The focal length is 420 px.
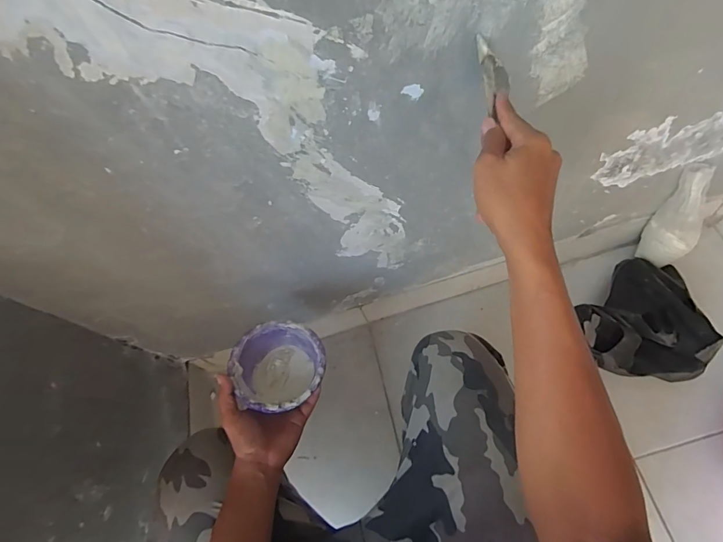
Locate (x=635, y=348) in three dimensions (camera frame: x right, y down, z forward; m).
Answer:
(0.492, 0.139, 0.709)

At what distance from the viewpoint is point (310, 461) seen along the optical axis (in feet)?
2.693

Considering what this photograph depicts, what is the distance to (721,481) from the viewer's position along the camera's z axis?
64.9 cm

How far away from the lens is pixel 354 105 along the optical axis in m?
0.420

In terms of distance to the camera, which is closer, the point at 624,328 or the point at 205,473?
the point at 205,473

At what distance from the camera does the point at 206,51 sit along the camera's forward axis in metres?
0.345

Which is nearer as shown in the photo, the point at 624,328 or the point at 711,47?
the point at 711,47

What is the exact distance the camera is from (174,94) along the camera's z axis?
0.368 metres

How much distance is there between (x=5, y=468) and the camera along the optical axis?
475 mm

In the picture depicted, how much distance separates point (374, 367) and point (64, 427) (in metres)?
0.522

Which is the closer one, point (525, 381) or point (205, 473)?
point (525, 381)

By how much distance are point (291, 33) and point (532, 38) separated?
0.233m

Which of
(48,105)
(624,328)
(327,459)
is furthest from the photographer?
(327,459)

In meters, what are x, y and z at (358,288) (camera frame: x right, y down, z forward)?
(-0.002, 0.033, 0.774)

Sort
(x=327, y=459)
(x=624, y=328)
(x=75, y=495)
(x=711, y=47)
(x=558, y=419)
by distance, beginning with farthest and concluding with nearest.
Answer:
(x=327, y=459) → (x=624, y=328) → (x=75, y=495) → (x=711, y=47) → (x=558, y=419)

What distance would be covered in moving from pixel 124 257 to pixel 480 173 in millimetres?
442

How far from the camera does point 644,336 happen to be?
2.317 ft

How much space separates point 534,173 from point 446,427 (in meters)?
0.340

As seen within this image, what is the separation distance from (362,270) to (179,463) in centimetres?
37.8

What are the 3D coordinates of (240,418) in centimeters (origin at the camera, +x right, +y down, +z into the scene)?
(-15.2, 18.7, 55.0)

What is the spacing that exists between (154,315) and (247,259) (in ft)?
0.611

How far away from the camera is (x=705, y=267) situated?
82.0 centimetres

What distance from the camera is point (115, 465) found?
24.32 inches
